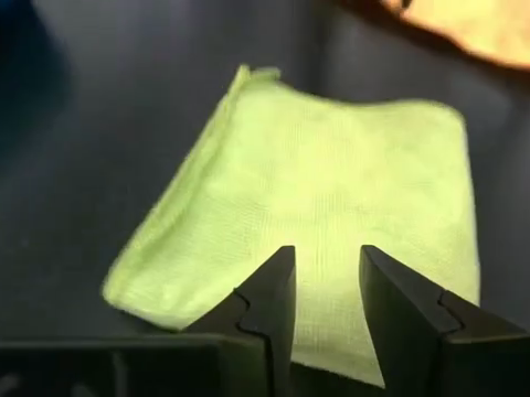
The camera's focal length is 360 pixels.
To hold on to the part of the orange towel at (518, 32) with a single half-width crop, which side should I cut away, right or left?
left
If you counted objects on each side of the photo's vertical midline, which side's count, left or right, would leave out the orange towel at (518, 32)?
left
